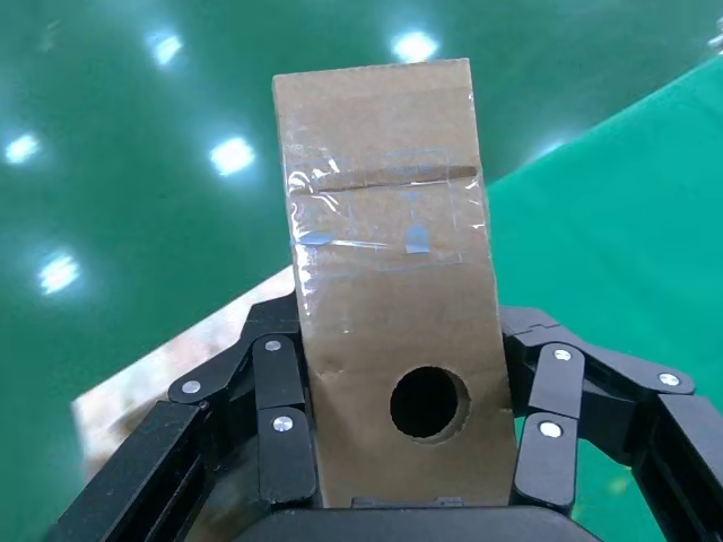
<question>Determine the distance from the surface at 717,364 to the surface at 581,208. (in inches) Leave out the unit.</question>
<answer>9.0</answer>
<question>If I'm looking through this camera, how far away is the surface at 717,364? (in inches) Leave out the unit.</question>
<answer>21.4</answer>
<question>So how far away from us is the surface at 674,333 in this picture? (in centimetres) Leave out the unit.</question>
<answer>56.2</answer>
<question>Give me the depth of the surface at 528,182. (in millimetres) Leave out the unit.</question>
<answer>641</answer>
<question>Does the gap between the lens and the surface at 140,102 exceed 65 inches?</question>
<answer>no</answer>
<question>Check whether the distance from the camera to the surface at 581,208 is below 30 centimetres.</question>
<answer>no</answer>
